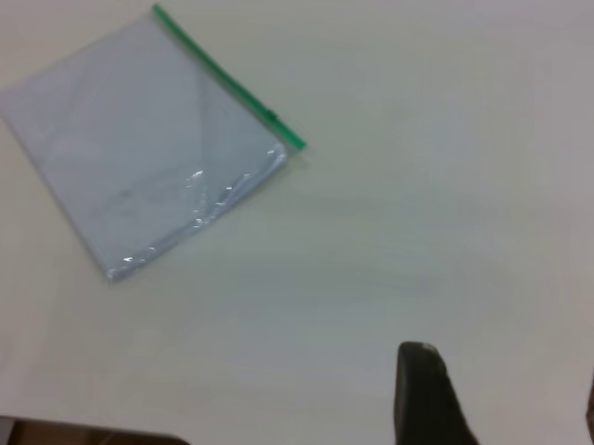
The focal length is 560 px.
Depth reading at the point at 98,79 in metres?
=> 0.672 metres.
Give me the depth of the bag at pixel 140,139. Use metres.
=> 0.621 metres.
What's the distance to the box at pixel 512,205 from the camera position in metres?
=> Can't see any box.
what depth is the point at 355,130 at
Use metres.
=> 0.594 metres.
